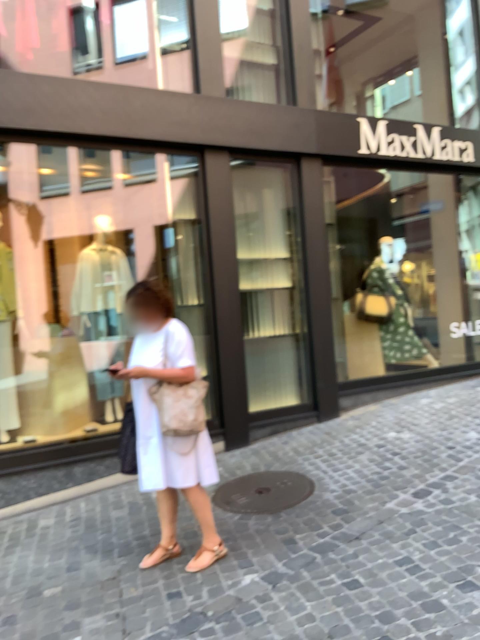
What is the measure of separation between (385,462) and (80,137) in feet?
11.6

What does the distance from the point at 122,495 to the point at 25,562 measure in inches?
36.5

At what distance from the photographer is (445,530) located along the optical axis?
291 cm

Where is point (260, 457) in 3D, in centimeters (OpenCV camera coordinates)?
(16, 118, 460)

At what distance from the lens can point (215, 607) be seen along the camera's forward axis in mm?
2584

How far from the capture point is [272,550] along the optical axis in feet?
9.93

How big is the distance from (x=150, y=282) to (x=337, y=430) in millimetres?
2651

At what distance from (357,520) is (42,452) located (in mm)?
2459

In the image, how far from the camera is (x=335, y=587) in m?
2.56

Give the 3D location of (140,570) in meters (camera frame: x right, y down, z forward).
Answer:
(-0.56, 1.39, 2.99)

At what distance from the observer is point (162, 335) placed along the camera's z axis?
296 cm

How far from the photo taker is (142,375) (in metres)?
2.93

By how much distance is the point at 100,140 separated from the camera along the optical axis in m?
4.53

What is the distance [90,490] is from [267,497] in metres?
1.48

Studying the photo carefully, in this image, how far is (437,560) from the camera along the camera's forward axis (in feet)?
8.61

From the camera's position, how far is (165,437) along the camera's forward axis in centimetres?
290

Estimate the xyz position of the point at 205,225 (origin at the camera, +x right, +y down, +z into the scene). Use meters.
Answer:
(-0.33, -0.86, 4.99)
